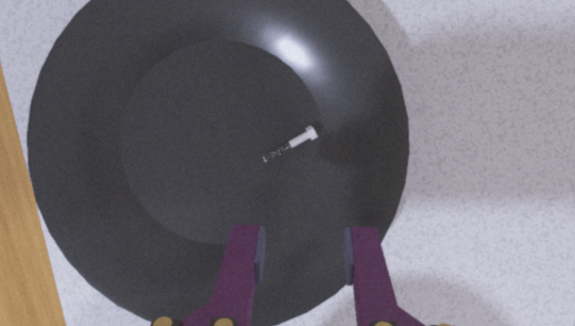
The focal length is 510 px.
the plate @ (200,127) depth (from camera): 211mm
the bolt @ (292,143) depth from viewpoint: 207mm
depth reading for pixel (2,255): 221mm
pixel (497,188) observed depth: 215mm
